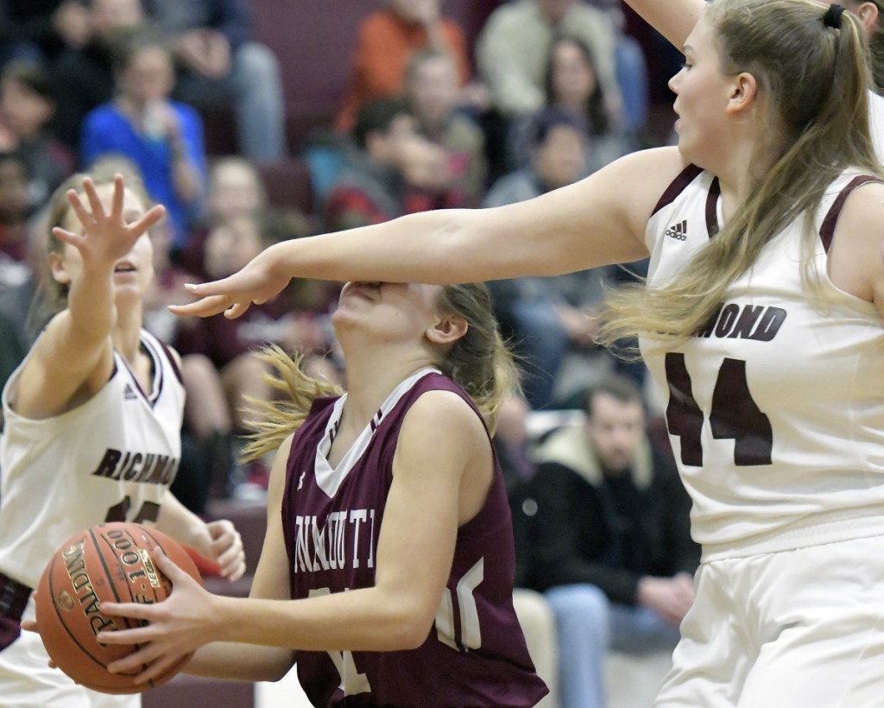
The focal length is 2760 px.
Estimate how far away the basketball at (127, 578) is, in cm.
499.2
